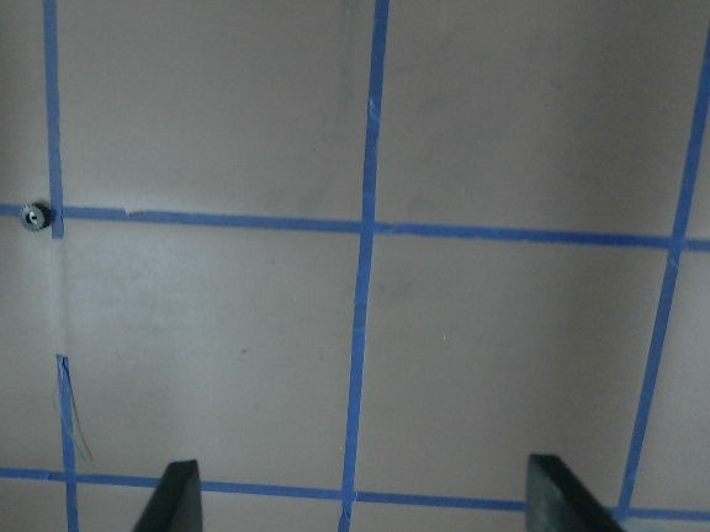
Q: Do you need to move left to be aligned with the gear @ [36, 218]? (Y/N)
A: Y.
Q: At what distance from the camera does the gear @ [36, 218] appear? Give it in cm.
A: 45.4 cm.
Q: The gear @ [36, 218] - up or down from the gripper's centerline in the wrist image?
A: Up.
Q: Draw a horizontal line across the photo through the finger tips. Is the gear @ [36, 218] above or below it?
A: Above.
